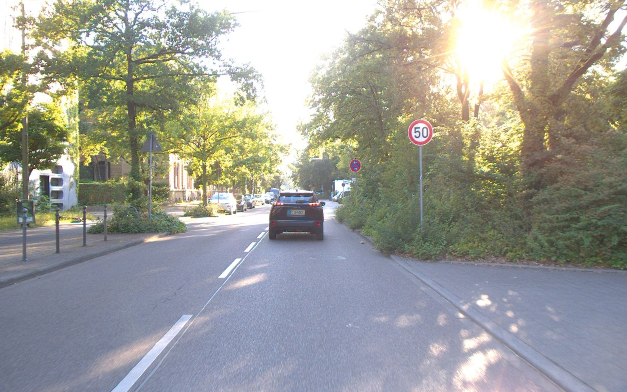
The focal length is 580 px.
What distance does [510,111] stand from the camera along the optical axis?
555 inches

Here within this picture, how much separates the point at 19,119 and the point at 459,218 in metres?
18.6

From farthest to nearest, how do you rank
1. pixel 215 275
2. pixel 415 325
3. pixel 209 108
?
1. pixel 209 108
2. pixel 215 275
3. pixel 415 325

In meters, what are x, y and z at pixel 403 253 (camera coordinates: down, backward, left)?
(1.28, -13.60, -2.11)

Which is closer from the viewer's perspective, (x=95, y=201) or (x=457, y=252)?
(x=457, y=252)

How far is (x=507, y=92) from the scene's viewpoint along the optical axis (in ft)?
48.4

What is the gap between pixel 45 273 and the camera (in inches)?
433

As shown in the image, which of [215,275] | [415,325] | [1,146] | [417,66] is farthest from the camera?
[1,146]

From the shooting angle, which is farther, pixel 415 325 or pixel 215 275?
pixel 215 275

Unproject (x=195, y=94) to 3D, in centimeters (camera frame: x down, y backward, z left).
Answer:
(-425, -2541, 516)

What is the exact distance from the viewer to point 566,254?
434 inches

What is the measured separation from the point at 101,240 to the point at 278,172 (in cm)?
5700

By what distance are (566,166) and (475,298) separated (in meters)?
5.07

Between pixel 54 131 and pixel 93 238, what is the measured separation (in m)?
11.0

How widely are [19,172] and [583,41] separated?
1055 inches

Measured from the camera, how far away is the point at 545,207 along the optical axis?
13873 millimetres

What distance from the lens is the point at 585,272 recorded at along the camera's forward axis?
398 inches

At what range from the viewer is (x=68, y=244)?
1629cm

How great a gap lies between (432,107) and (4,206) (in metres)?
21.6

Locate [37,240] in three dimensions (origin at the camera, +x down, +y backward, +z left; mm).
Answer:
(1287, -17609, 8345)

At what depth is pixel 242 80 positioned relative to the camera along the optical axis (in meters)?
23.4

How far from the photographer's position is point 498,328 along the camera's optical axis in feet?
21.2

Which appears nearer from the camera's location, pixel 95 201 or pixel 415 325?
pixel 415 325
